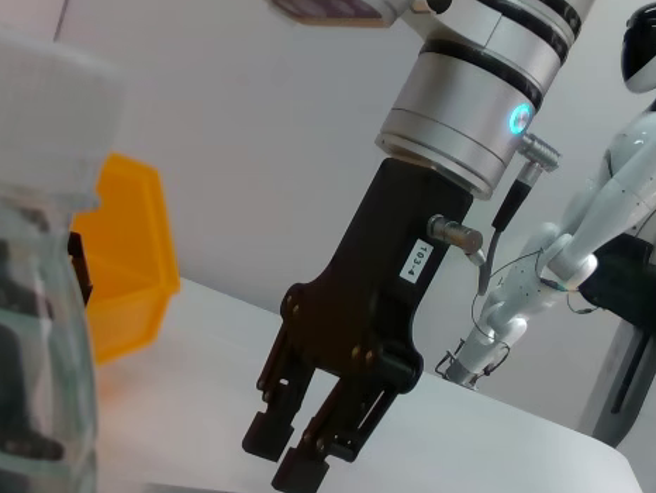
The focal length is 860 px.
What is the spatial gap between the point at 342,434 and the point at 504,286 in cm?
161.8

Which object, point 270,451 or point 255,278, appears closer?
point 270,451

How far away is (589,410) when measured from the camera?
2.068m

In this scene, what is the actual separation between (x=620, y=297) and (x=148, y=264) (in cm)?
162.5

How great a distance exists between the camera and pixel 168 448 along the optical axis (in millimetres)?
425

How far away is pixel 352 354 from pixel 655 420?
1.742 meters

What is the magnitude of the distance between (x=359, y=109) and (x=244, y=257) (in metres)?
0.173

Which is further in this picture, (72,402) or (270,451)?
(270,451)

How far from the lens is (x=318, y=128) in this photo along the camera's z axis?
783mm

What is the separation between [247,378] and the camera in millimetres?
563

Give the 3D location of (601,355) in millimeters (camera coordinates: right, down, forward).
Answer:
(775, 310, 2436)

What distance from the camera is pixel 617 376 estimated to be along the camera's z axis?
1.976m

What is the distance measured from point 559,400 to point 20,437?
249.5 centimetres

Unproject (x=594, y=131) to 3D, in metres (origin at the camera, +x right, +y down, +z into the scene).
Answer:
(0.746, -0.321, 2.417)

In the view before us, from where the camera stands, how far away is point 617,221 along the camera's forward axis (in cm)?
181.0

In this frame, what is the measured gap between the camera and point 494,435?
62.4 cm

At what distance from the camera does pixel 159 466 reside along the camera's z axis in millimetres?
404

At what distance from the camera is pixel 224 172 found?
2.619 feet

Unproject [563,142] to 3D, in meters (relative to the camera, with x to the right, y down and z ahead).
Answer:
(0.665, -0.292, 2.436)

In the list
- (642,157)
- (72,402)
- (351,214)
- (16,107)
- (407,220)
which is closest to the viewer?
(16,107)

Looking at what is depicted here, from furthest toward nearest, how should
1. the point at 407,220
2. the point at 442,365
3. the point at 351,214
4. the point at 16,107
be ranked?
the point at 442,365, the point at 351,214, the point at 407,220, the point at 16,107

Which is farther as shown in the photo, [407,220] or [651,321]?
[651,321]

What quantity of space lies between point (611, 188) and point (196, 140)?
126.3cm
